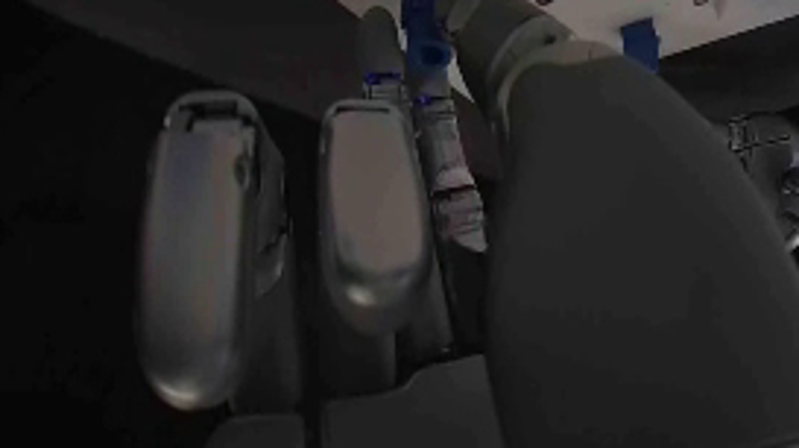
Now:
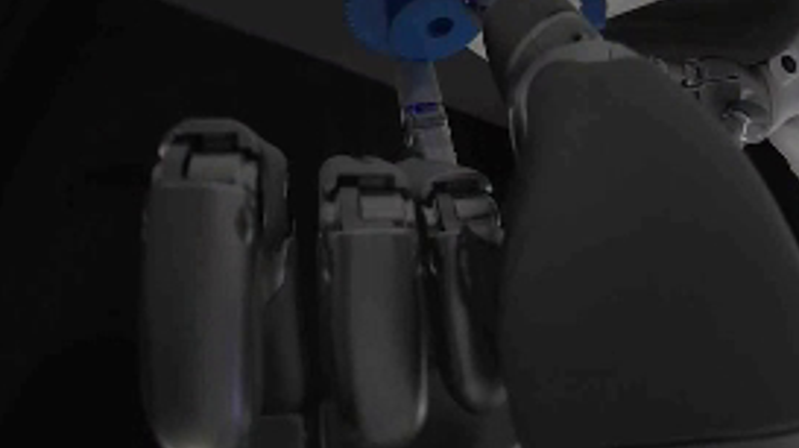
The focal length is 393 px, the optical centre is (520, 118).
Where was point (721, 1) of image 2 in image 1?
[775, 44]
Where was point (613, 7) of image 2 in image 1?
[665, 46]
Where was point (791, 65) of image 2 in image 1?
out of view
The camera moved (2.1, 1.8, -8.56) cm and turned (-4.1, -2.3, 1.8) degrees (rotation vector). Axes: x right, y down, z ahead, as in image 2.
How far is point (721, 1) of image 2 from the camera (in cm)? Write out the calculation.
Match in image 1: (775, 44)
Lens distortion: too large to triangulate
Estimated depth ≈ 36.4 cm
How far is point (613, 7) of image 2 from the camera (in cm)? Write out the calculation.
Match in image 1: (665, 46)
Lens distortion: too large to triangulate
Estimated depth ≈ 32.9 cm
